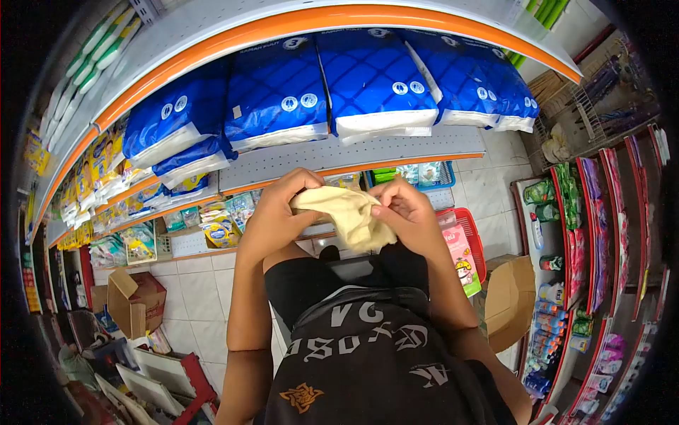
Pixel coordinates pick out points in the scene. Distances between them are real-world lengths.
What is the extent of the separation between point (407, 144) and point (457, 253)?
0.48 metres

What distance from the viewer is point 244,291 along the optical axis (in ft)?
0.91

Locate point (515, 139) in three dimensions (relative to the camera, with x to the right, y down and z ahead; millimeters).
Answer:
(1331, -578, 1214)

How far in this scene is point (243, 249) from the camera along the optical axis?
255 mm

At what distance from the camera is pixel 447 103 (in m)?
0.28

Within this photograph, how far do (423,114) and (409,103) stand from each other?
1.05 inches

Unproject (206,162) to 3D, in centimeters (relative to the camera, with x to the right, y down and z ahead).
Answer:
(-22.6, -8.4, 29.7)

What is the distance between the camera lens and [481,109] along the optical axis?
0.30 meters

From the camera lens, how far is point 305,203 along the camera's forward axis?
0.899ft

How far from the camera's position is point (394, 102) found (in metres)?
0.28

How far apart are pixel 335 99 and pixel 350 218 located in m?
0.17

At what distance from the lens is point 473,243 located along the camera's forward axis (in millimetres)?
928

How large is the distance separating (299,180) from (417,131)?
205 millimetres

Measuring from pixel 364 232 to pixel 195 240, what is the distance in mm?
950

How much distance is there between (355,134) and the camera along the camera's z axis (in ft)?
1.00

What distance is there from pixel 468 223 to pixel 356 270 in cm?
63.9

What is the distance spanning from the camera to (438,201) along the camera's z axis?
925mm

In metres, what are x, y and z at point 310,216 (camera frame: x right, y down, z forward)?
(-0.043, 0.003, 0.276)
